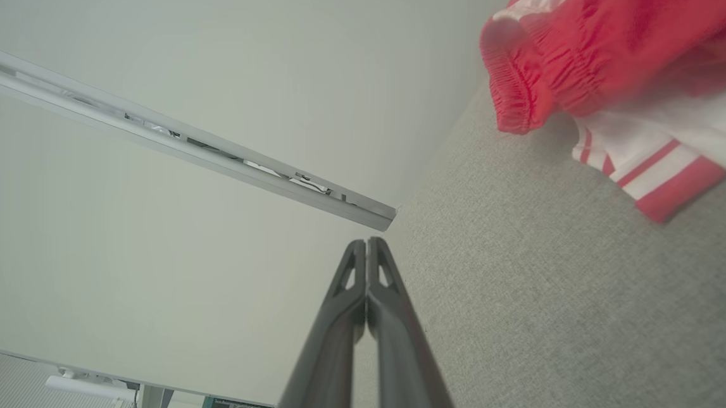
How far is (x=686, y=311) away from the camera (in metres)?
0.11

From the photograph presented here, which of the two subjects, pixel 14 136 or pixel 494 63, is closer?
pixel 494 63

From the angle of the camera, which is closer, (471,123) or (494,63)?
(494,63)

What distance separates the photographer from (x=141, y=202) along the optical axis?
733mm

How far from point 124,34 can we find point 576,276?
0.78 m

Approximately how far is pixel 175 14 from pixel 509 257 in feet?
2.22

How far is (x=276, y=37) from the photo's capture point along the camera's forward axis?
0.59 meters

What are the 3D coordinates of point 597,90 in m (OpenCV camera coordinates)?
(0.107, -0.052, 0.142)

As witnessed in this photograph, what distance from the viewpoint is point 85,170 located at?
689 millimetres

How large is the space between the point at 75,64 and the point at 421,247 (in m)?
0.74

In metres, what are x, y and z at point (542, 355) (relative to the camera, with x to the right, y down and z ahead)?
(0.098, 0.083, 0.164)

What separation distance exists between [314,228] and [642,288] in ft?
2.30

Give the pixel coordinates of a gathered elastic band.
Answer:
(529, 82)

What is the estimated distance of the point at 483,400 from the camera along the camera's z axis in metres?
0.19

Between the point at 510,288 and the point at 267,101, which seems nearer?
the point at 510,288

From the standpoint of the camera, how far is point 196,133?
0.68m

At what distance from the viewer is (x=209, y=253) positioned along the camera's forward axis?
2.653ft

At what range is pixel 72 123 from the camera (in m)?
0.64
